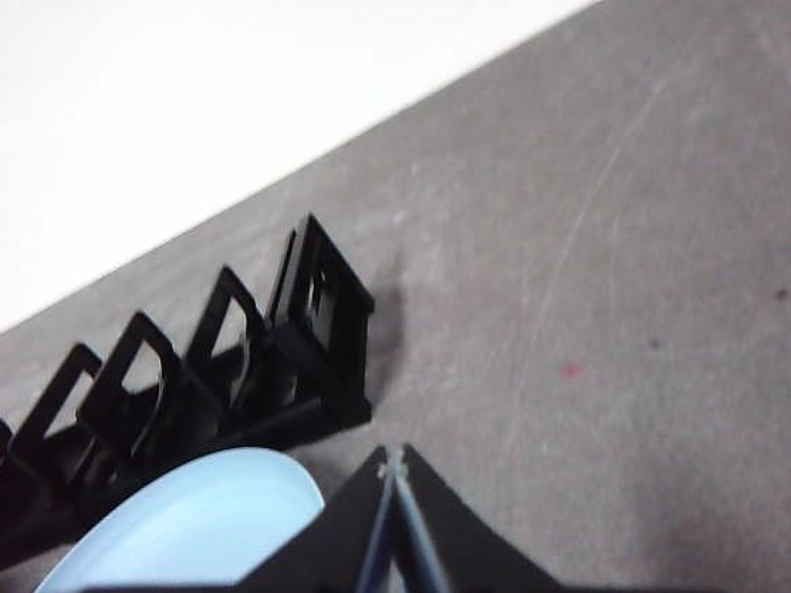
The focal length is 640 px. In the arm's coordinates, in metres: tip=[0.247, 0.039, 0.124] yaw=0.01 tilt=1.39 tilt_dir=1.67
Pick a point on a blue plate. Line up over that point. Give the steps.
Blue plate: at (192, 532)
Where the gripper would land: below the image
Offset right in the image ≈ -0.171 m
Offset up in the image ≈ 0.127 m
Image right, in the arm's axes = (cos(yaw), sin(yaw)) = (cos(0.01), sin(0.01)) = (1.000, 0.010)
Image up, in the arm's axes = (-sin(yaw), cos(yaw)) = (-0.010, 1.000)
Move = offset right × image right + offset up × image up = -0.171 × (1.000, 0.010) + 0.127 × (-0.010, 1.000) = (-0.172, 0.125) m
Target = tip + move = (0.247, 0.039) + (-0.172, 0.125) = (0.075, 0.164) m
Length of the move = √((-0.172)² + 0.125²) = 0.213 m
Lined up before moving (within 0.02 m)? 0.213 ≥ 0.02, so no
